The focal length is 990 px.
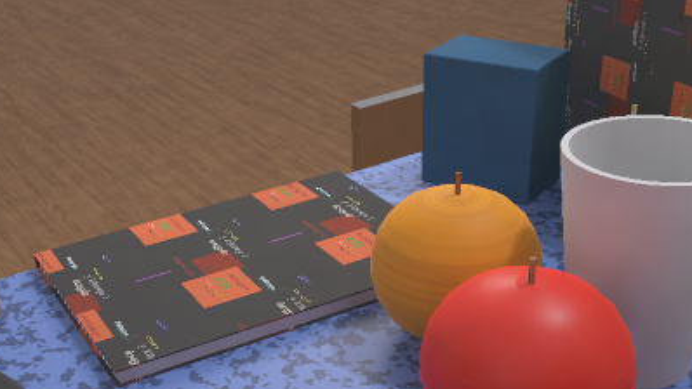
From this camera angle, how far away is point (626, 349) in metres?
0.360

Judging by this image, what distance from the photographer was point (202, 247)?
1.744ft

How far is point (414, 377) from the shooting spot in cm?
43.5

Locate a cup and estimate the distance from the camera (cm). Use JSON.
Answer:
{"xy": [654, 226], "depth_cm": 38.5}

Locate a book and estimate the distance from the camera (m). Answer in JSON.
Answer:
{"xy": [218, 275], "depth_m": 0.503}

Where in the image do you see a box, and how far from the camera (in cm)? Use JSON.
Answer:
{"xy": [494, 115], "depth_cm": 57.9}

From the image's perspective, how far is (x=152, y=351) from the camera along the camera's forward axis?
1.443 feet

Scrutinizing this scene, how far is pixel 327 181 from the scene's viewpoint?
60.6 cm

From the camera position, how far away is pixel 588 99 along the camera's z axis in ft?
2.056

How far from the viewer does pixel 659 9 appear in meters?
0.560
